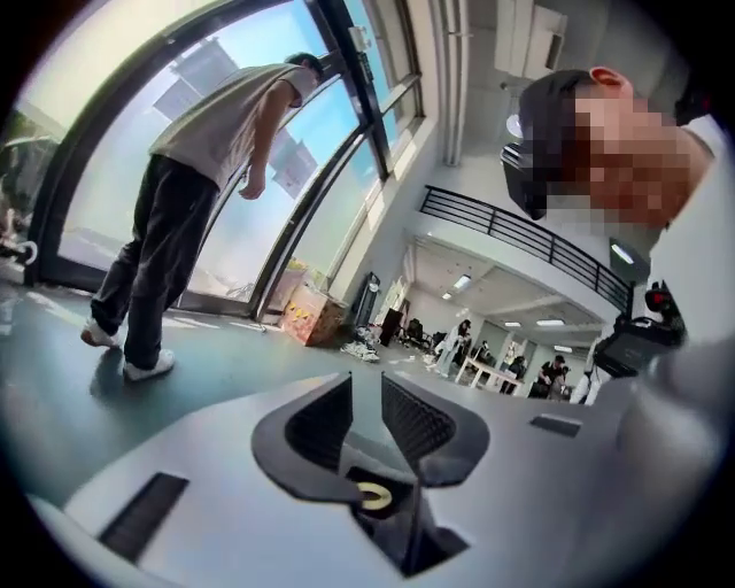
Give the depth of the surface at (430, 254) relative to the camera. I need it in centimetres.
It's about 446.4 cm away.

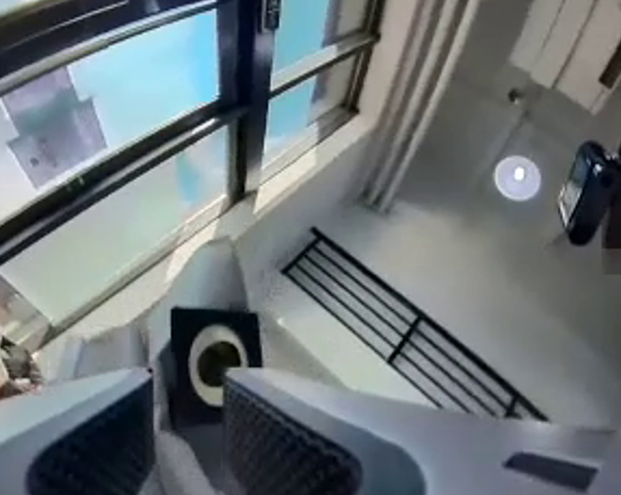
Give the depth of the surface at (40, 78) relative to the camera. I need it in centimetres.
It's about 82.9 cm away.

